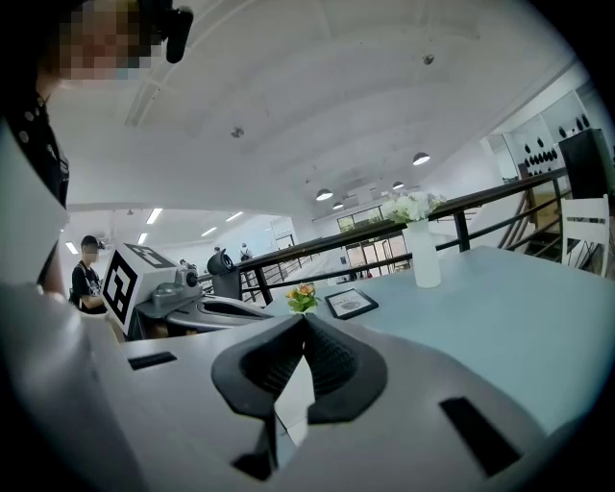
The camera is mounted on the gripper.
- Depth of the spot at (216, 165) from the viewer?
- 2.46 metres
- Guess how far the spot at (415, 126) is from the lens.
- 3.02 metres
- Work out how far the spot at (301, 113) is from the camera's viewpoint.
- 2.39 metres
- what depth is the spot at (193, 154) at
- 1.97 metres
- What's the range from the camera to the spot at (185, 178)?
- 1.96 metres
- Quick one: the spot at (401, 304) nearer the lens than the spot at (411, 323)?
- no
